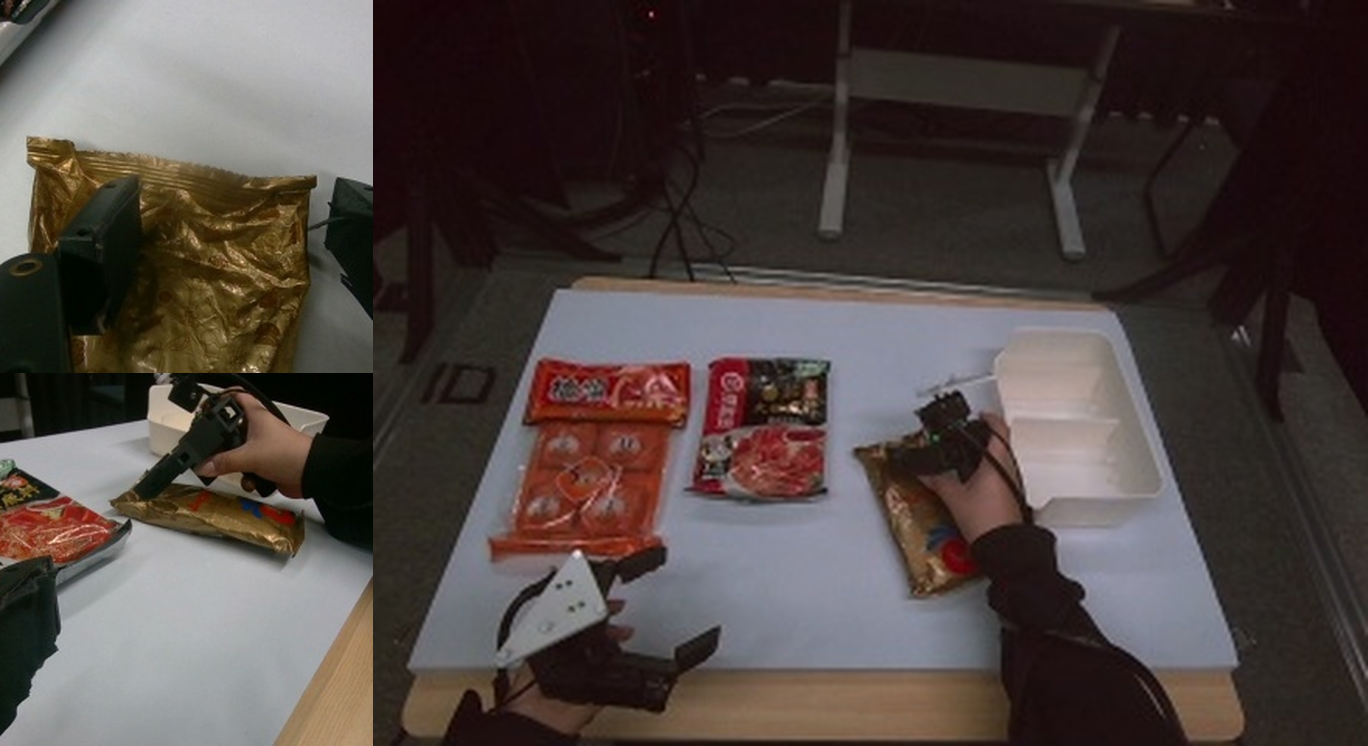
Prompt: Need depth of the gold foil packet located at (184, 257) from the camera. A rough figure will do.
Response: 8 centimetres

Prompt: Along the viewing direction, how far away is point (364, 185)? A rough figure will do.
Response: 8 centimetres

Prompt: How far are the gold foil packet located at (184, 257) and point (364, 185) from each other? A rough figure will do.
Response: 5 centimetres

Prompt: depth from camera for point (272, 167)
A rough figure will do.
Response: 12 centimetres

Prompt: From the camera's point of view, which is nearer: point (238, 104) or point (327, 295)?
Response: point (327, 295)

